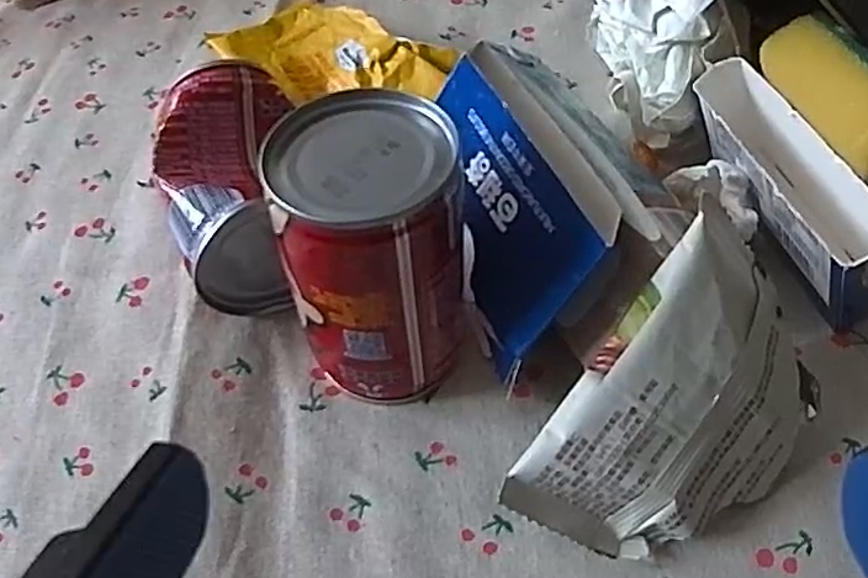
If something struck the grey foil bag at column 678, row 413 on its right as seen in the photo, would the grey foil bag at column 678, row 413 move toward the edge or the middle of the frame?
A) the edge B) the middle
B
Reading the photo right to left like a line of Arabic text, do you come to the yellow sponge after or before the photo's centre?
A) after B) before
B
Does the yellow wrapper fall short of being as far from the camera as the yellow sponge?
A) yes B) no
B
If a cloth were dragged sideways across the view toward the right, which would be the final one it met, the yellow sponge or the yellow wrapper?
A) the yellow wrapper B) the yellow sponge
B
Should a centred tool travel away from or towards the left side of the frame to grab the white-and-blue box at column 802, row 191?
A) towards B) away from
B
